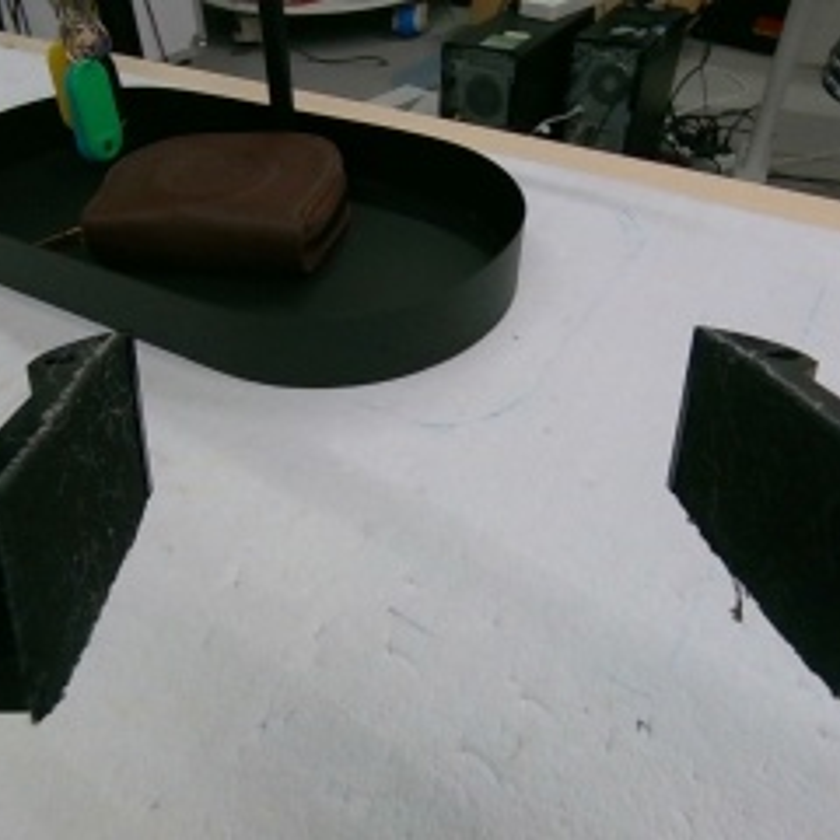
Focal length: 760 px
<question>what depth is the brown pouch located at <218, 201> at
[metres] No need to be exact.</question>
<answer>0.31 metres.</answer>
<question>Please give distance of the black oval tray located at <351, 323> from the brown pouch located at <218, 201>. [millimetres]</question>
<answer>Somewhere around 104 millimetres.</answer>
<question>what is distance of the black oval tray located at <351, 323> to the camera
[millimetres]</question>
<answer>It's roughly 247 millimetres from the lens.</answer>
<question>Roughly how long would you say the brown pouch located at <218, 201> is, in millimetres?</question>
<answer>109 millimetres end to end.</answer>
